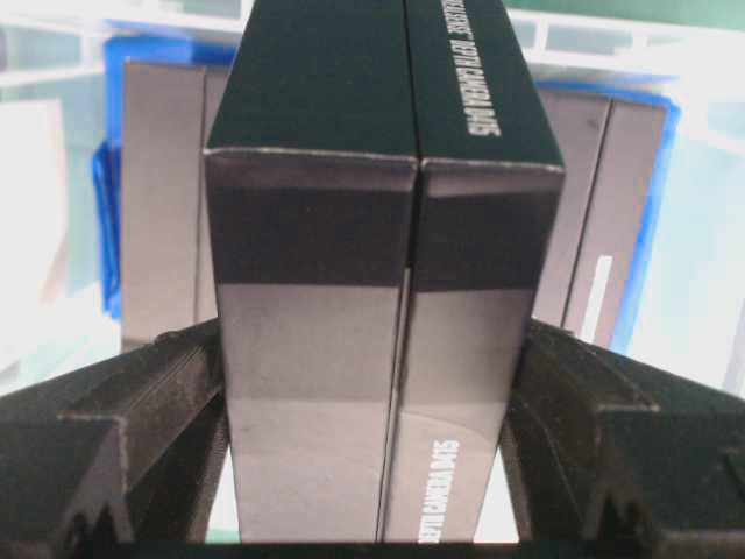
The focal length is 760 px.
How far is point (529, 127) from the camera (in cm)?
10.3
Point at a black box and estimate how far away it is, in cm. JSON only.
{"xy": [311, 151], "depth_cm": 9.4}
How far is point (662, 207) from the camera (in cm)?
41.0
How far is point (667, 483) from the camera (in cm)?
7.8
